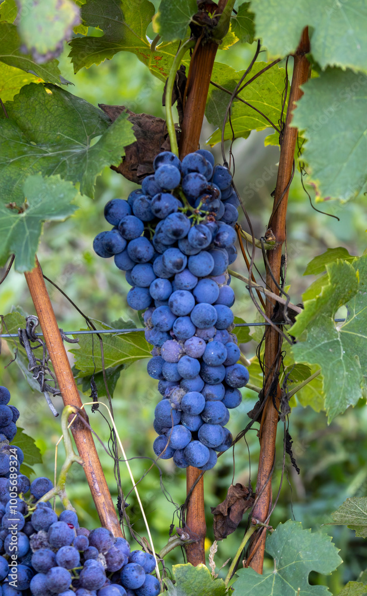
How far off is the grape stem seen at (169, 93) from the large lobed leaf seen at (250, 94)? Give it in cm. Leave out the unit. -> 12.8
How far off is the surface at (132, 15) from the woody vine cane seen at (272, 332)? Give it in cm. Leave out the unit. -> 25.6
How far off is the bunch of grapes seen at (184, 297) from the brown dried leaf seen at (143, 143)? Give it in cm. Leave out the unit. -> 11.7
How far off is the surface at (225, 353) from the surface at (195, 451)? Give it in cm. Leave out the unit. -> 6.6
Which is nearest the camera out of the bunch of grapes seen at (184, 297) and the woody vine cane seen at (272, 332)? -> bunch of grapes
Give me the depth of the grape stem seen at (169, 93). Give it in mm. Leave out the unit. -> 471
